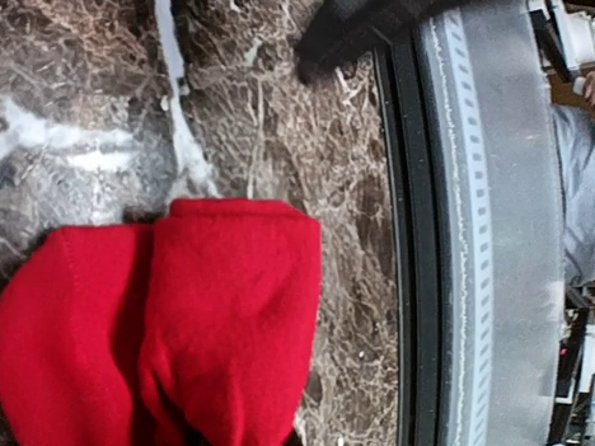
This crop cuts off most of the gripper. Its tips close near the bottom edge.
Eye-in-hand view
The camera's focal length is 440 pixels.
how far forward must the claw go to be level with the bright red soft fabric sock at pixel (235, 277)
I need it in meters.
The bright red soft fabric sock at pixel (235, 277): 0.008 meters.
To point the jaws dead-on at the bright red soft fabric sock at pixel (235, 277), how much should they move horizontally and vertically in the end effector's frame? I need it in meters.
Aligning the claw with the bright red soft fabric sock at pixel (235, 277) in the end effector's frame takes 0.002 meters to the left and 0.039 meters up.
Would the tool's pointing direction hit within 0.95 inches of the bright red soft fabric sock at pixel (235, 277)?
no
